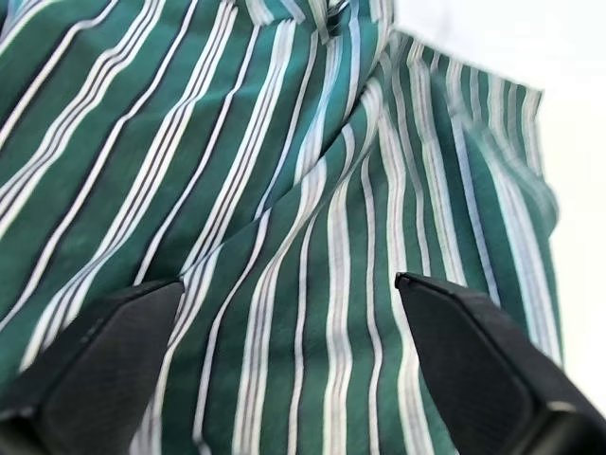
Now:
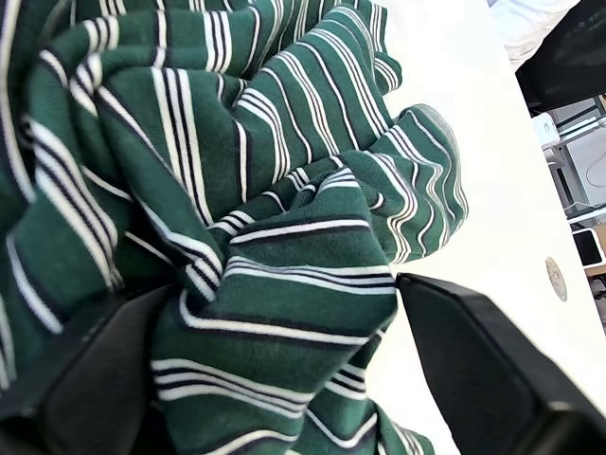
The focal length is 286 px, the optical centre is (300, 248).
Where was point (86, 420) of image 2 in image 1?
on the gripper
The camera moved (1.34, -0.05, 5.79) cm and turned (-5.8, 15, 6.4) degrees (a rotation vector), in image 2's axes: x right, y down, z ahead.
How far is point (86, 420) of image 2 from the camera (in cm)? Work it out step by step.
In image 1: it moves with the camera, so can't triangulate
Depth by eye ≈ 5.7 cm
